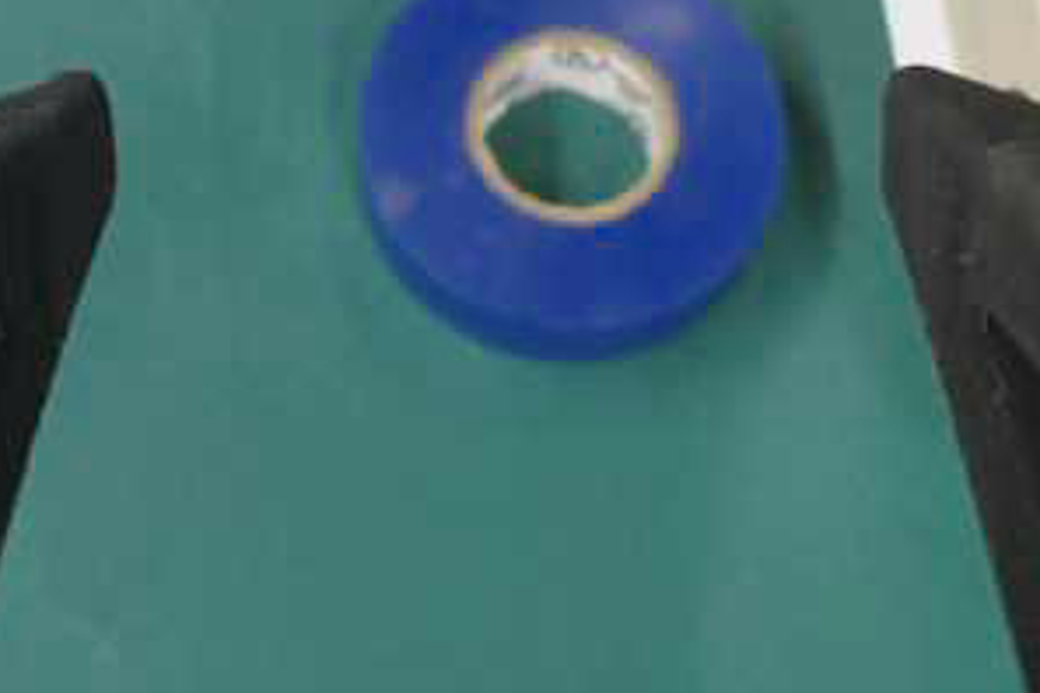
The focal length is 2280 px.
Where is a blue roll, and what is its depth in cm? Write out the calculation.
Pixel: (534, 278)
Endpoints: (420, 293), (712, 1)
Size in the image = sqrt((712 - 420)**2 + (293 - 1)**2) = 413 px
True size ~ 7.4 cm
Distance = focal length * true size / size in the image = 2280 * 7.4 / 413 = 40.9 cm
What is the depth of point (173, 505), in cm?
37.3
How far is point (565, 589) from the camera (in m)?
0.372
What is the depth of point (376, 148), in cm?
38.7
